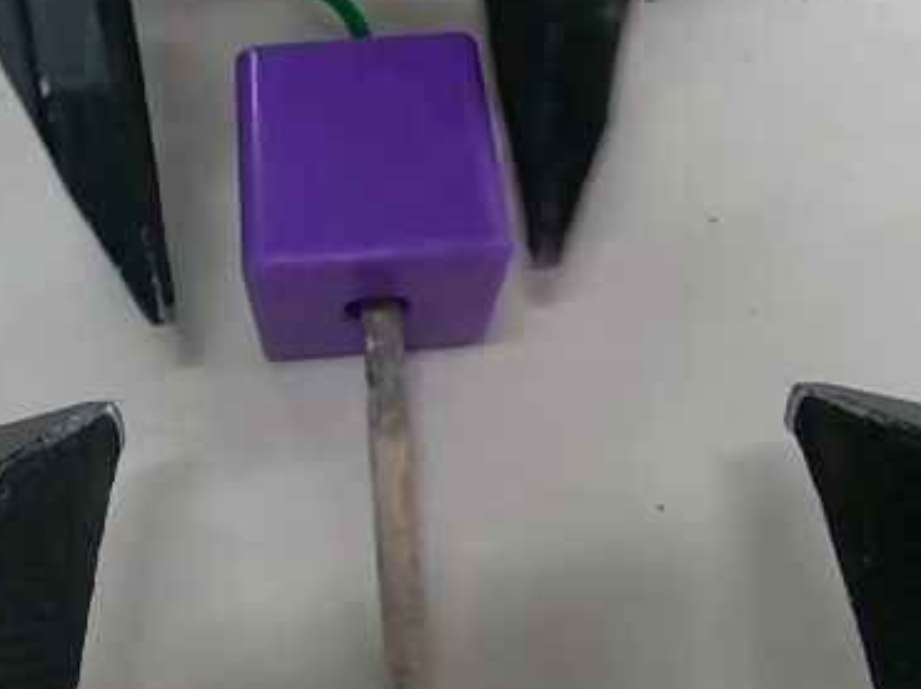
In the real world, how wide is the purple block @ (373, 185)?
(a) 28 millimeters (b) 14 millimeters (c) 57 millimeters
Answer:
a
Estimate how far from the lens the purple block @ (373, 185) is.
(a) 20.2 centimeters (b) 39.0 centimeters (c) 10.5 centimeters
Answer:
c
